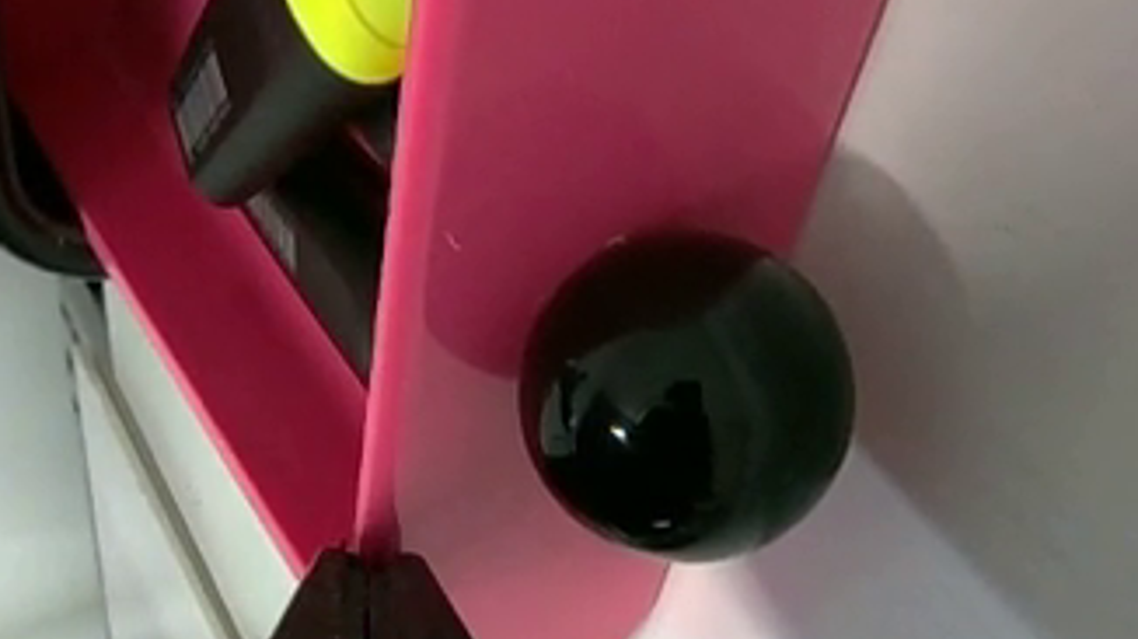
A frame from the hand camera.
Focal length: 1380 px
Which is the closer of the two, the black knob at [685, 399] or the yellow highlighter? black knob
